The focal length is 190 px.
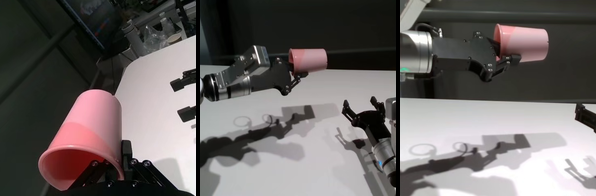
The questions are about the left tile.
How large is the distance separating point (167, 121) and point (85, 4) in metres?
0.915

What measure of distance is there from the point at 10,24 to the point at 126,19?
0.883 meters

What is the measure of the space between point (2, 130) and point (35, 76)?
37.9 cm

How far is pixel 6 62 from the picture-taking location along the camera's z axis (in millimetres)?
1012

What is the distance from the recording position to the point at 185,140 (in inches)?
14.30

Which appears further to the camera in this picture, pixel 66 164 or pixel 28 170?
pixel 28 170

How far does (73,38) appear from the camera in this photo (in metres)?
1.550

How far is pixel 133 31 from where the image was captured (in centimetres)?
106.6

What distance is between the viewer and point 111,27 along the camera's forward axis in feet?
4.172

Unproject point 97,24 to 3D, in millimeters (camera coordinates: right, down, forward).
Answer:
(-5, -422, 1103)

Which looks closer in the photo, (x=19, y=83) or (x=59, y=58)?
(x=19, y=83)

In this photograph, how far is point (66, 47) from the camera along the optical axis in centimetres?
145.8

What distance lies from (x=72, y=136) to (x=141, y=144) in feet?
1.058

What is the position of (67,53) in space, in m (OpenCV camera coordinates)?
(-0.226, -0.331, 1.443)

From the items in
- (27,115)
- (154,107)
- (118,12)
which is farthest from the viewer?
(118,12)

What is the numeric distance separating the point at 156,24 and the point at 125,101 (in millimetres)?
1013

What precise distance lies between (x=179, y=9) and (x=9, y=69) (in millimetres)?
2336

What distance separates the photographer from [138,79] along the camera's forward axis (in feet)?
2.151

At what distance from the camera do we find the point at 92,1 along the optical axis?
3.915ft

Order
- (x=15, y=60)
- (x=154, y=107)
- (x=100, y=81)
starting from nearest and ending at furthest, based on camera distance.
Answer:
(x=154, y=107), (x=15, y=60), (x=100, y=81)

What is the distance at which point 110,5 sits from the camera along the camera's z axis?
146.7 cm

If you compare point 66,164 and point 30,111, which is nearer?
point 66,164

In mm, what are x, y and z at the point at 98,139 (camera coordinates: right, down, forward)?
(0, 29, 137)
